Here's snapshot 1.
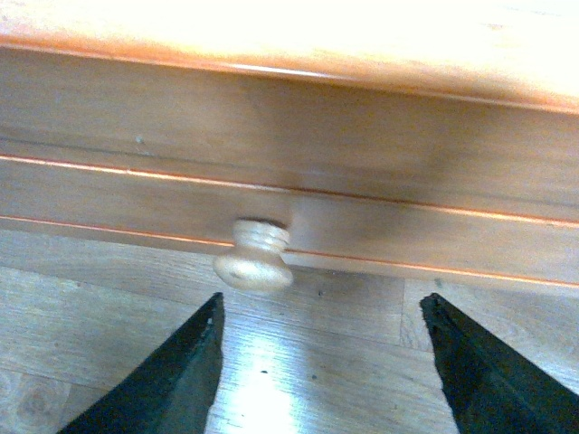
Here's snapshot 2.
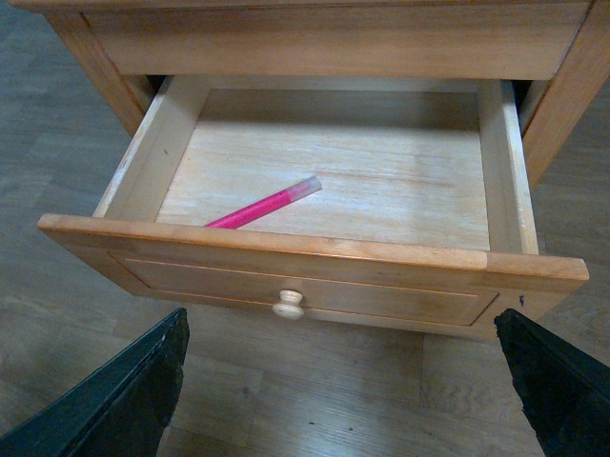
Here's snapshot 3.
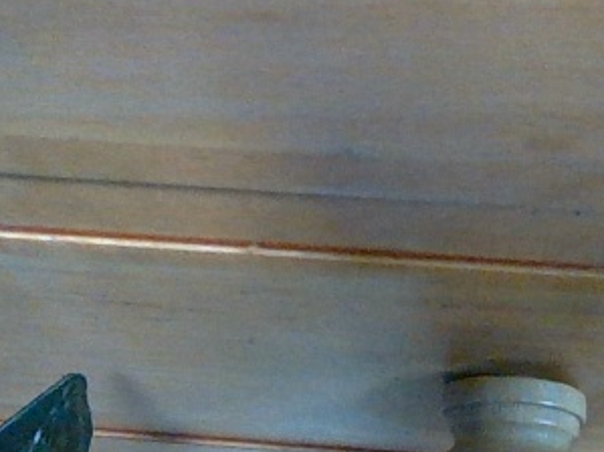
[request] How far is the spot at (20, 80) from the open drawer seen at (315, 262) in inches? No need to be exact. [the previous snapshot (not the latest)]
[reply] 49 inches
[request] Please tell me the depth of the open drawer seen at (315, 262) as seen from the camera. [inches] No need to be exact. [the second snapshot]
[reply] 10 inches
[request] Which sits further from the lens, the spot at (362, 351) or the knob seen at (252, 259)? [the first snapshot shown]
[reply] the spot at (362, 351)
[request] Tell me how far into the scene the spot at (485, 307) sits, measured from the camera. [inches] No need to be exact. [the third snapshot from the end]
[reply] 17 inches
